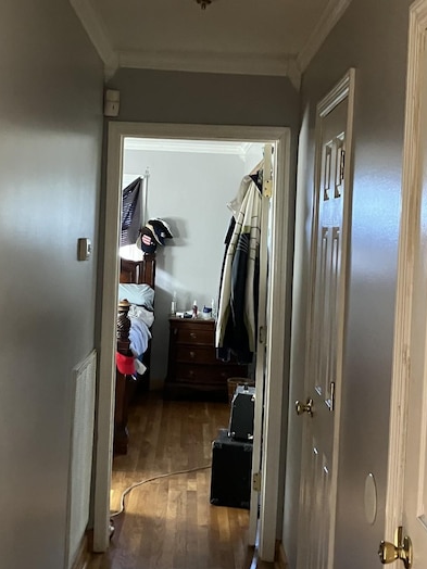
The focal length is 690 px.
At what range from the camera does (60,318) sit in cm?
236

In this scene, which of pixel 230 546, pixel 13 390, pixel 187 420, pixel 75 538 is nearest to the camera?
pixel 13 390

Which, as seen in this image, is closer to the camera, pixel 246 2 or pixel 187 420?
pixel 246 2

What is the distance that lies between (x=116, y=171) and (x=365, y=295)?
1.68 m

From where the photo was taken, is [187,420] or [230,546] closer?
[230,546]

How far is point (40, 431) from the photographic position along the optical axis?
6.99 ft

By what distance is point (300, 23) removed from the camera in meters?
2.65

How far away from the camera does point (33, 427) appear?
202 centimetres

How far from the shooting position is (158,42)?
9.80 feet

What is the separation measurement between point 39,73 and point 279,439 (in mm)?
2113

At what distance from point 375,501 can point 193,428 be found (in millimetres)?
3858

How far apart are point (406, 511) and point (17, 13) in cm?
146

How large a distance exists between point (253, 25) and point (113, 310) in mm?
1423

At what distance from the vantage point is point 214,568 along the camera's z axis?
3.24 meters

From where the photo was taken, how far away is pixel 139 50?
10.1 ft

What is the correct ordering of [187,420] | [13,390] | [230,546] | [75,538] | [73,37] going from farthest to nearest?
1. [187,420]
2. [230,546]
3. [75,538]
4. [73,37]
5. [13,390]

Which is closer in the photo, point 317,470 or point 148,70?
point 317,470

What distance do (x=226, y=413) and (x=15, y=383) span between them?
14.1 feet

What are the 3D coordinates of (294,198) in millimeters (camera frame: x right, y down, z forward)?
(383, -408, 3235)

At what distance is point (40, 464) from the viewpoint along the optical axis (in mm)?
2171

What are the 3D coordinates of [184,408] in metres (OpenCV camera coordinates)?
(-0.26, 1.08, 6.05)

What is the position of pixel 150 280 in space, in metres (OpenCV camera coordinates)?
(-0.60, -0.04, 6.50)

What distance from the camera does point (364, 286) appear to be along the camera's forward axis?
74.1 inches
